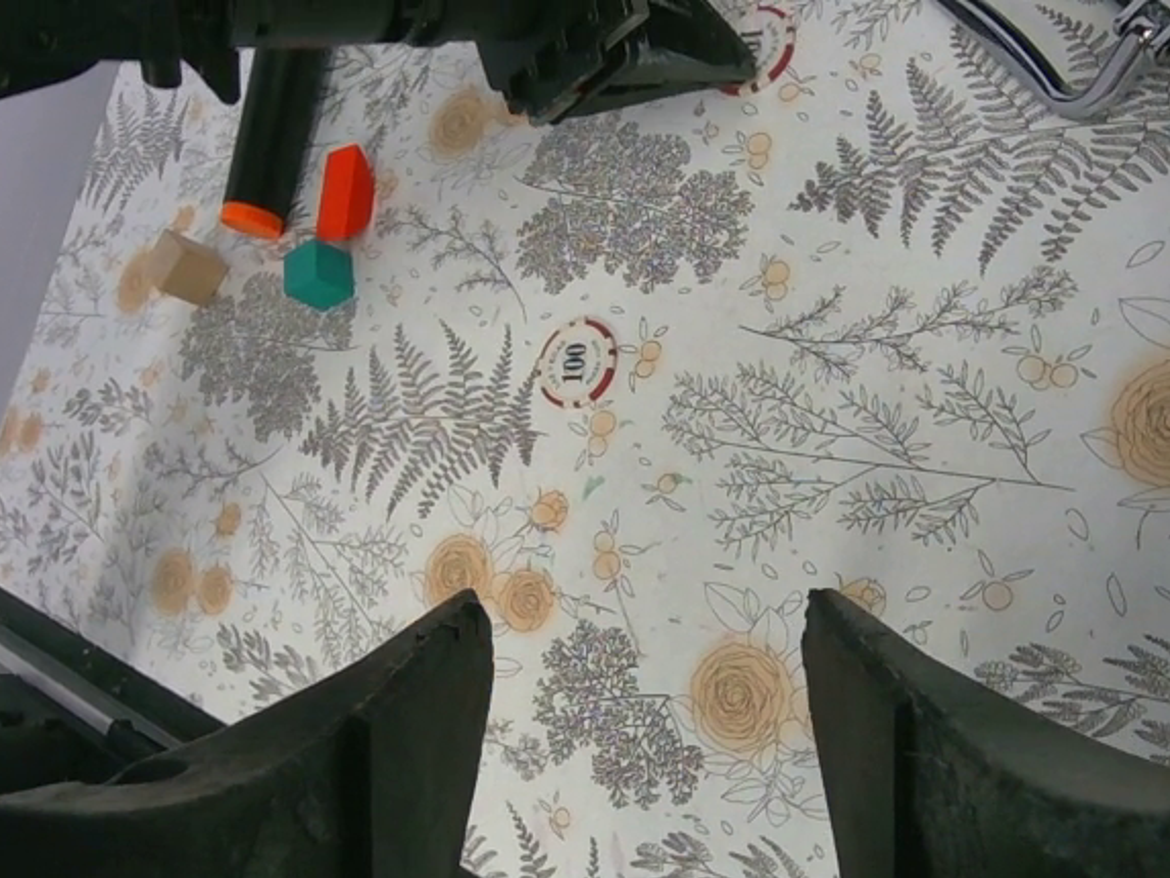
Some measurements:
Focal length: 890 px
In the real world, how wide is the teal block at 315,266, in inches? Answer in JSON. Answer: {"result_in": 1.3}
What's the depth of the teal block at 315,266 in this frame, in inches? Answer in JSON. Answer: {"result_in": 18.0}
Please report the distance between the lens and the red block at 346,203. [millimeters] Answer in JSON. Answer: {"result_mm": 466}
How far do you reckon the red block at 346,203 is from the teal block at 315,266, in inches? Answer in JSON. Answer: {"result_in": 1.6}
